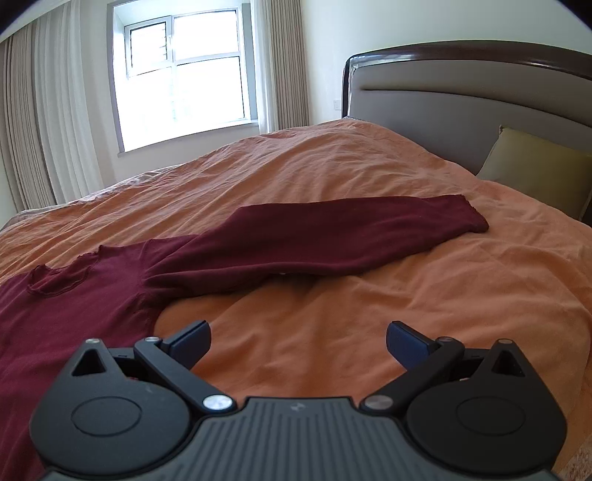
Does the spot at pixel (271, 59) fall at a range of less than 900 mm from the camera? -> No.
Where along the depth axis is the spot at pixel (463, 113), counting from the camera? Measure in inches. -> 32.5 in.
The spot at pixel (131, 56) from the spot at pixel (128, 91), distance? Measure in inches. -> 19.9 in.
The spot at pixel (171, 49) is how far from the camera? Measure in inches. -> 87.8 in.
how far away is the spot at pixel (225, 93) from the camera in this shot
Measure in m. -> 2.733 m.
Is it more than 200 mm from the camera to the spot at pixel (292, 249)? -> Yes.
